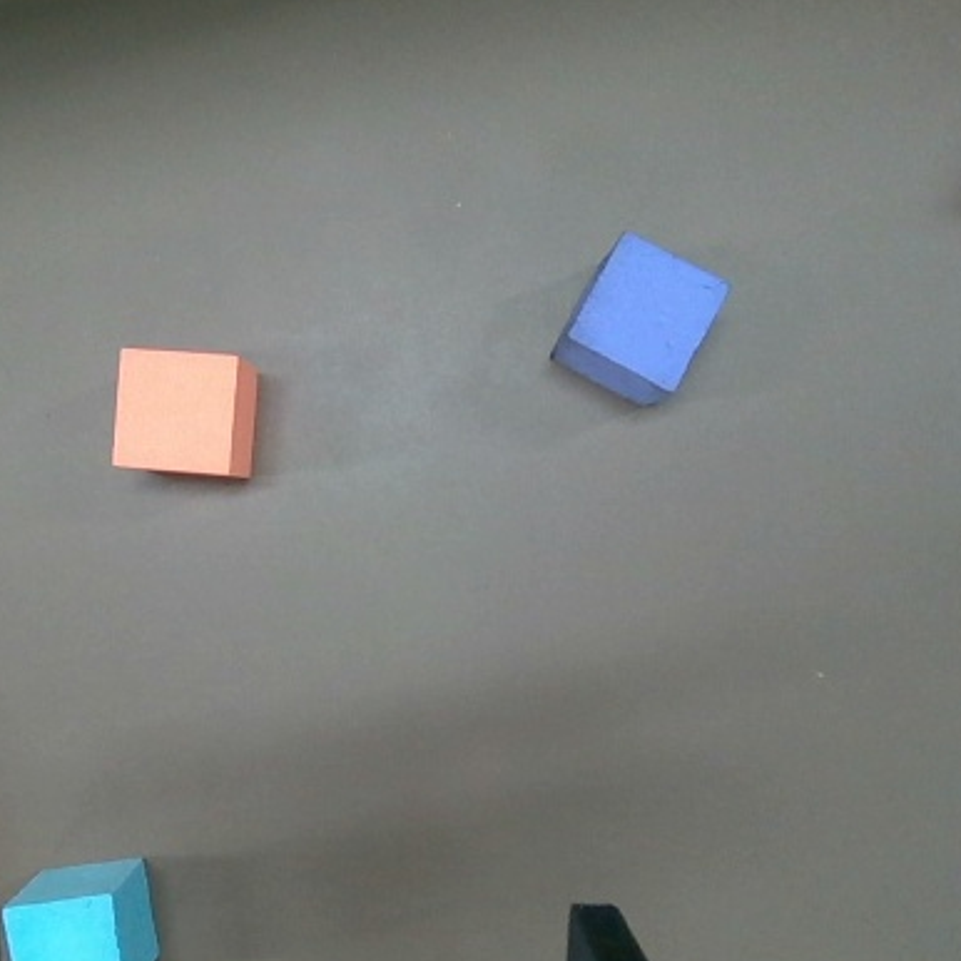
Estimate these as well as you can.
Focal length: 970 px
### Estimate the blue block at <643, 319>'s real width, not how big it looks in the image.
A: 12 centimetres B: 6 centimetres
B

